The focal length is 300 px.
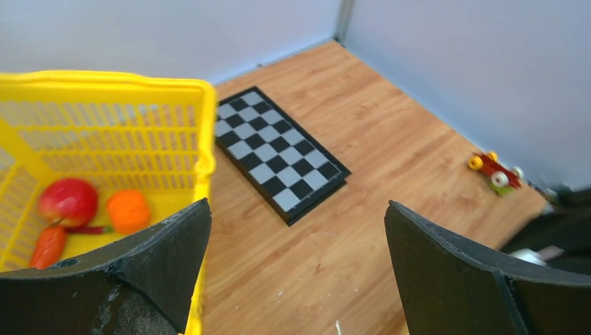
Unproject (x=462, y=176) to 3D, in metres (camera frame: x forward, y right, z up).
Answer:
(0.666, 0.359, -0.015)

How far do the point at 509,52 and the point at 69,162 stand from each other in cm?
86.5

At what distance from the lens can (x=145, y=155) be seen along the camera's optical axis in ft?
1.580

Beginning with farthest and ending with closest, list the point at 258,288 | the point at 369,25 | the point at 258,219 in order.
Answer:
1. the point at 369,25
2. the point at 258,219
3. the point at 258,288

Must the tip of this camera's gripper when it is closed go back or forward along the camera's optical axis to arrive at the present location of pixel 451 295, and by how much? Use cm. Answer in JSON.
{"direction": "back", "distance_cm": 6.4}

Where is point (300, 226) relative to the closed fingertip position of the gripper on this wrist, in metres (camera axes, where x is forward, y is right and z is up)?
(0.405, 0.001, -0.086)

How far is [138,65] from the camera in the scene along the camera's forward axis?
607 mm

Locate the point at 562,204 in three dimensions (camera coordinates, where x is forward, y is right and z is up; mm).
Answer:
(253, 223, -29)

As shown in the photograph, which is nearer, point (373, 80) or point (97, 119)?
point (97, 119)

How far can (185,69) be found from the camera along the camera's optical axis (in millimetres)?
686

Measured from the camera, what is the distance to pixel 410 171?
661mm

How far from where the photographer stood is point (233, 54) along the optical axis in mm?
746

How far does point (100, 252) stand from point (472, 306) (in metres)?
0.099

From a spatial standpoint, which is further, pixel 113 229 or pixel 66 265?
pixel 113 229

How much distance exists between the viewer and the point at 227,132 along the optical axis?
0.616m

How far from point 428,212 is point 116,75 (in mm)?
577

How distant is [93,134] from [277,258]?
340mm

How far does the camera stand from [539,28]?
58.2 centimetres

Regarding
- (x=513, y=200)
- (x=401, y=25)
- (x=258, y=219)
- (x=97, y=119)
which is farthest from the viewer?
(x=401, y=25)

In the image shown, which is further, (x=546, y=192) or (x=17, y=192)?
(x=546, y=192)

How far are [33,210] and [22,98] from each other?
18.3 centimetres

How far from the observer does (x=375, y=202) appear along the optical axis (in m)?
0.603

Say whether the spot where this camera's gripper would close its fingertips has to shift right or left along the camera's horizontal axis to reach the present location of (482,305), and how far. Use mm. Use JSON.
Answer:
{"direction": "right", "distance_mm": 45}

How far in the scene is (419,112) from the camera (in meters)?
0.778

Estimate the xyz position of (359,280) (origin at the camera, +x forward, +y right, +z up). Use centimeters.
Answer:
(50.9, 9.9, -18.6)

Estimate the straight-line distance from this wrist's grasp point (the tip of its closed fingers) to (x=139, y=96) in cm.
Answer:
33.3

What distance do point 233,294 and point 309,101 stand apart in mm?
480
